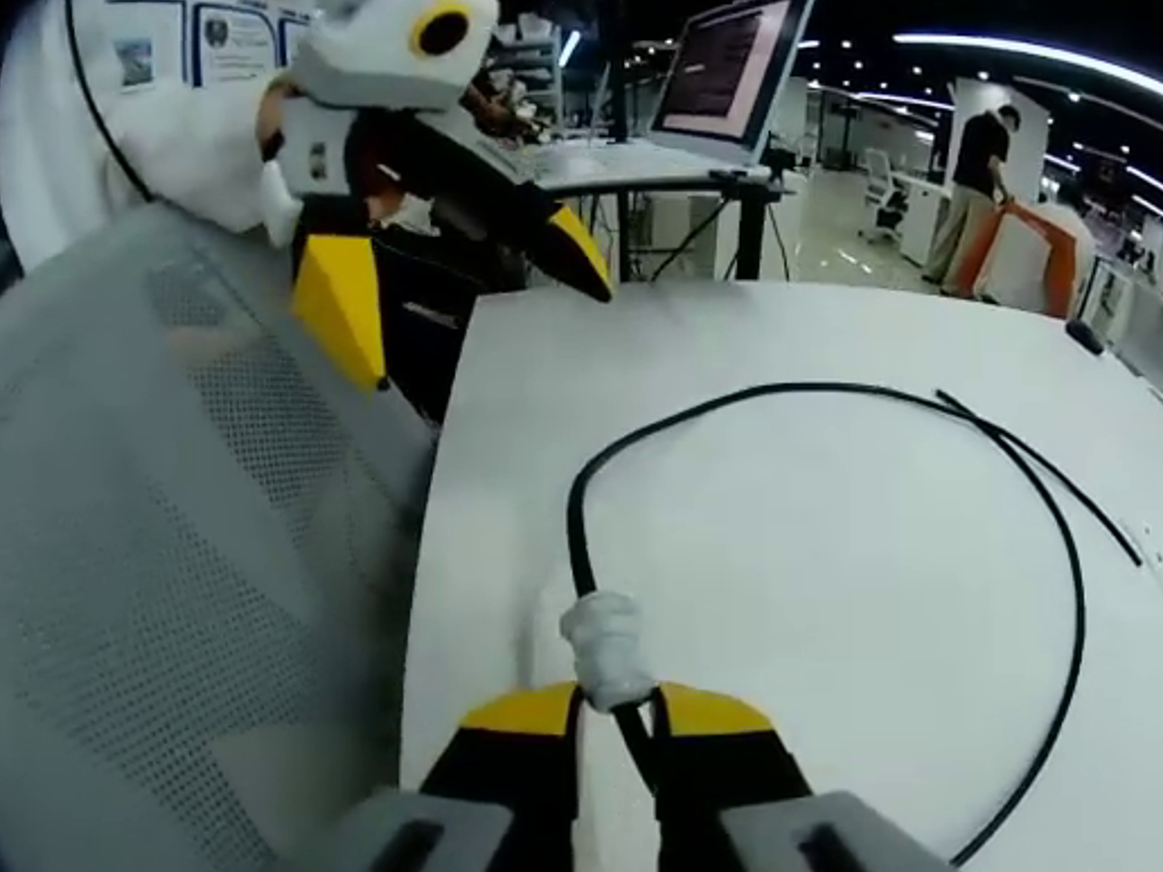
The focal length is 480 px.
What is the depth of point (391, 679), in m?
0.220
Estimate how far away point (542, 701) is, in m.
0.101
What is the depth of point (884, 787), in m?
0.153
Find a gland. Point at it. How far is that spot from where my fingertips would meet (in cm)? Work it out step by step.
Where the fingertips would meet: pixel (638, 693), depth ≈ 12.5 cm
Gland: pixel (607, 645), depth ≈ 12.2 cm
Forward = object depth − fingertip depth = 12.2 − 12.5 = -0.3 cm
Right of the fingertips ≈ -0.9 cm
Down from the fingertips ≈ -1.6 cm
Distance = √(forward² + right² + down²) = √((-0.3)² + (-0.9)² + (-1.6)²) = 1.9 cm
